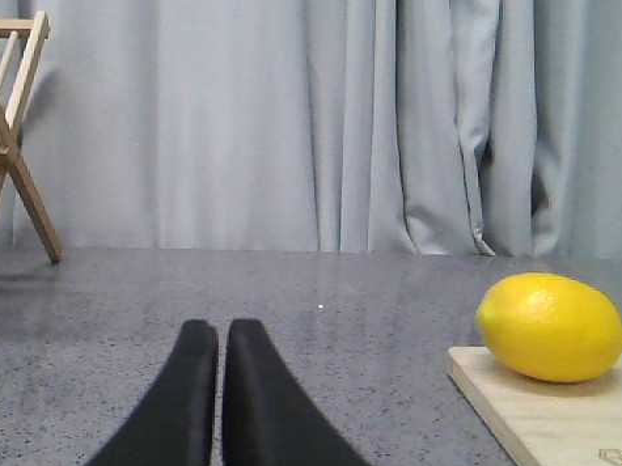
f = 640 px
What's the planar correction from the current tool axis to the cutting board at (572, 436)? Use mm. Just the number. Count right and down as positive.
(+183, +169)
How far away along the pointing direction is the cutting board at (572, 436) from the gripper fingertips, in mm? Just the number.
169
